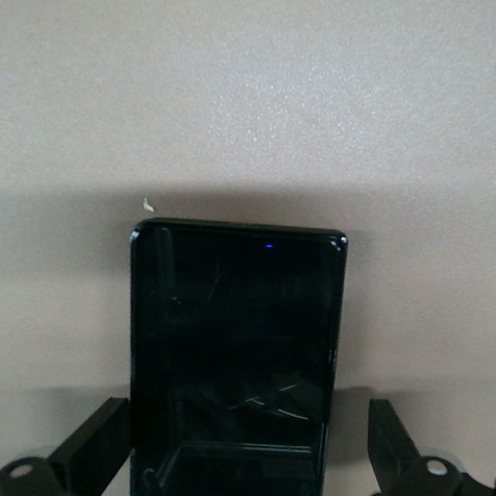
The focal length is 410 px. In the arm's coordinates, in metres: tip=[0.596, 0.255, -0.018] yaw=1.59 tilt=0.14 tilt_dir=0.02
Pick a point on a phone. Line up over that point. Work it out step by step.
Phone: at (237, 302)
Where the gripper would land: (250, 407)
Gap right in the image ≈ -0.001 m
Gap up in the image ≈ 0.053 m
Image right, in the arm's axes = (cos(yaw), sin(yaw)) = (cos(1.59), sin(1.59)) = (-0.019, 1.000)
Image up, in the arm's axes = (-sin(yaw), cos(yaw)) = (-1.000, -0.019)
Move = gap right × image right + gap up × image up = -0.001 × (-0.019, 1.000) + 0.053 × (-1.000, -0.019) = (-0.053, -0.002) m
Target = tip + move = (0.596, 0.255) + (-0.053, -0.002) = (0.543, 0.253) m
Length of the move = √((-0.053)² + (-0.002)²) = 0.053 m
Already lined up (within 0.02 m)? 0.053 ≥ 0.02, so no
